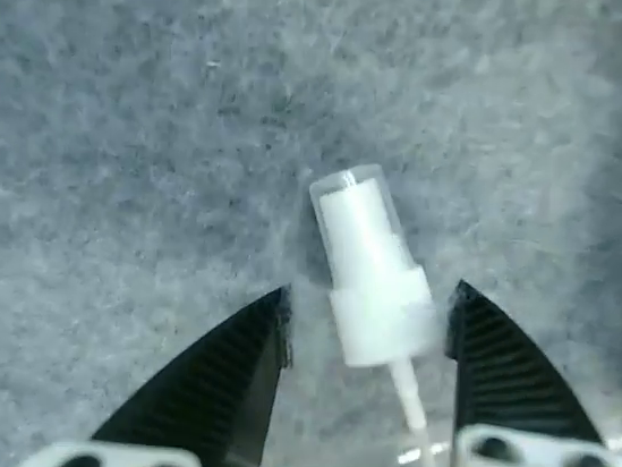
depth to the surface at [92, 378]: 144 millimeters
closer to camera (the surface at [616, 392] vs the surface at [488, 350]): the surface at [488, 350]
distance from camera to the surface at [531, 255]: 129 millimeters
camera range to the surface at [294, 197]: 126 millimeters
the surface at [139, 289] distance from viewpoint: 135 millimeters
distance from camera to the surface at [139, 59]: 116 millimeters
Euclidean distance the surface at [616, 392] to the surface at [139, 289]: 133 millimeters
